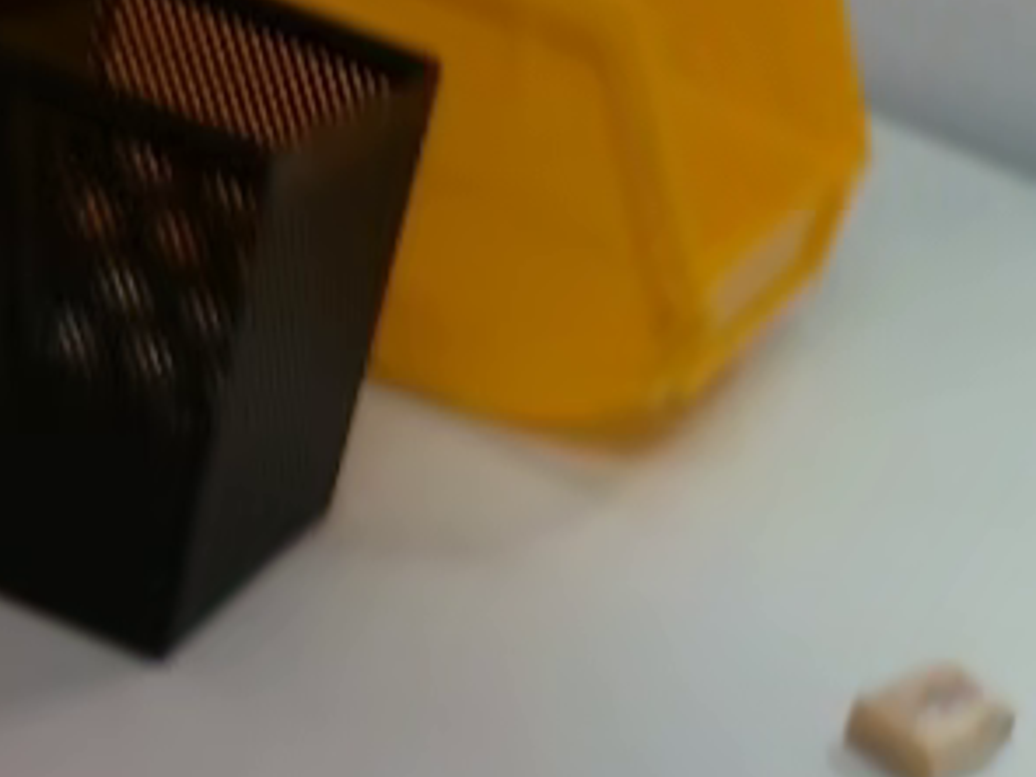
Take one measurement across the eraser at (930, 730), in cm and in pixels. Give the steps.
Real size ≈ 2.4 cm
Opposite edges: (906, 676), (951, 775)
Size in pixels = √((951 − 906)² + (775 − 676)²) = 109 px
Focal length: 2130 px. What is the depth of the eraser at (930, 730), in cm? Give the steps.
Depth = focal length × real size ÷ size in pixels = 2130 × 2.4 ÷ 109 = 46.9 cm
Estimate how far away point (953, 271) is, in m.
0.704
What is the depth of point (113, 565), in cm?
39.2
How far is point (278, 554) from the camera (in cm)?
43.5
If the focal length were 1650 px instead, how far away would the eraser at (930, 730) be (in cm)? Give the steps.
Depth = focal length × real size ÷ size in pixels = 1650 × 2.4 ÷ 109 = 36.3 cm
